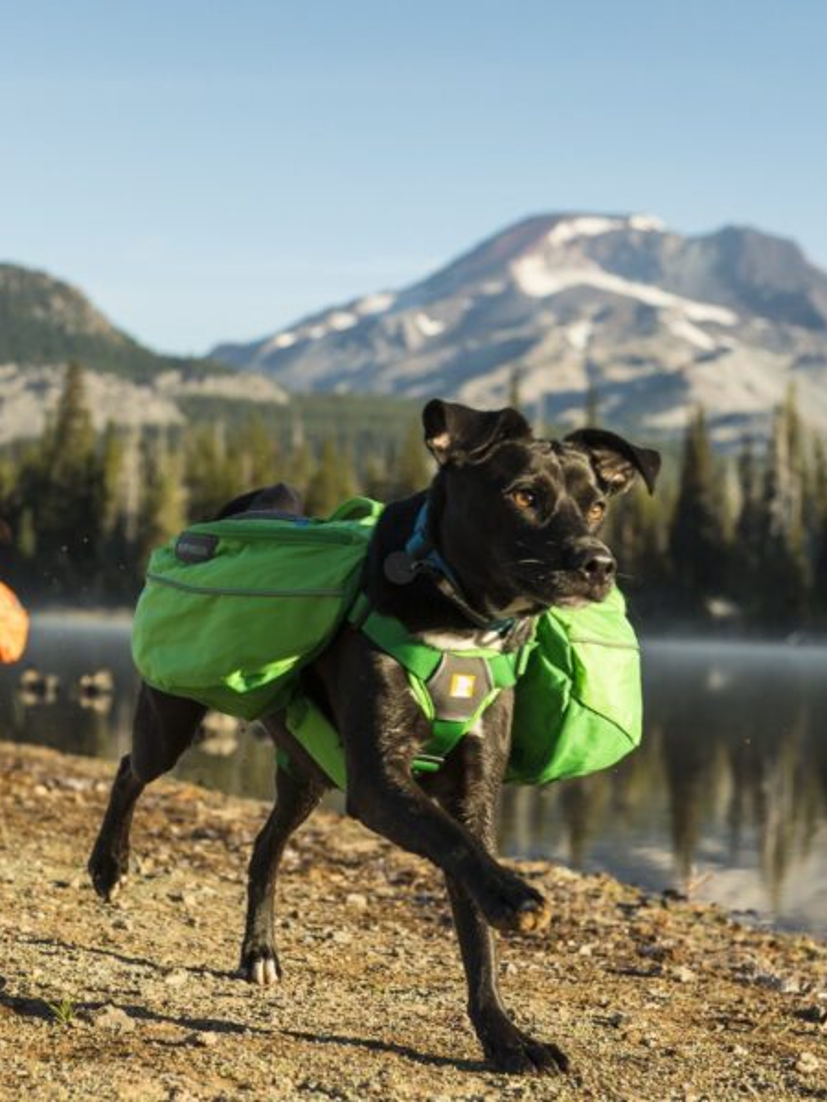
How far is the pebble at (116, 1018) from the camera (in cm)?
693.8
